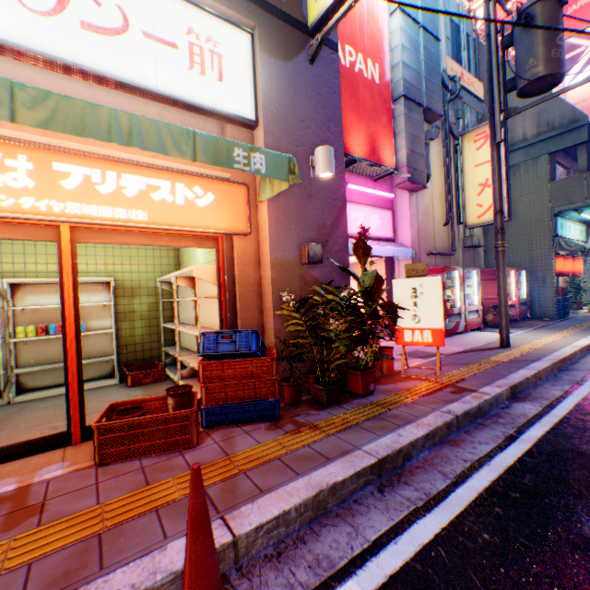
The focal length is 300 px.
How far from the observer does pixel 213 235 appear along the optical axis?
4.18 metres

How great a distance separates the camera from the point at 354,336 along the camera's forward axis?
446 centimetres

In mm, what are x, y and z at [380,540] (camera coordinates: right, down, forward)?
(587, 1690, 2029)

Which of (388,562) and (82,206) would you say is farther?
(82,206)

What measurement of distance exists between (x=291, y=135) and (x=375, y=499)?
4.68 m

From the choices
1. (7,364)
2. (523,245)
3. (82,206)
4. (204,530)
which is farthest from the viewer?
(523,245)

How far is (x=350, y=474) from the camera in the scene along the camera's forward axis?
2451 millimetres

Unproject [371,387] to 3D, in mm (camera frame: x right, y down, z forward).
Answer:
(1111, 1337, 4258)

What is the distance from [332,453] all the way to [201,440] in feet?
4.63

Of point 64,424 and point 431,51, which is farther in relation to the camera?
point 431,51

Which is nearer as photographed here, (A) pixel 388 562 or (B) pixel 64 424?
(A) pixel 388 562

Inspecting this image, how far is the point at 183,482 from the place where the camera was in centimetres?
244

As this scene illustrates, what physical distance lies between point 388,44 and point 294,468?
36.1ft

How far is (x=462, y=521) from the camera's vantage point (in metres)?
2.16

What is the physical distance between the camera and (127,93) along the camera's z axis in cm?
352

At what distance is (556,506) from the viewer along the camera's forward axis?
225 cm

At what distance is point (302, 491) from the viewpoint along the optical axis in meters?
2.25

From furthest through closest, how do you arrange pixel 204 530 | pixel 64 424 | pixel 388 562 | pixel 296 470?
pixel 64 424, pixel 296 470, pixel 388 562, pixel 204 530

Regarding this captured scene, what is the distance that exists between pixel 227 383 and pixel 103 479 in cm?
138

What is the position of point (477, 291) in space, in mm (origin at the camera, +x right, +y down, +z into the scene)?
(6018, -107, 9750)

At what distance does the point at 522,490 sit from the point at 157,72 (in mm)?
5684

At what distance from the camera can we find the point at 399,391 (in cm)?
434

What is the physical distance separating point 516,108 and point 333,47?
4480 millimetres
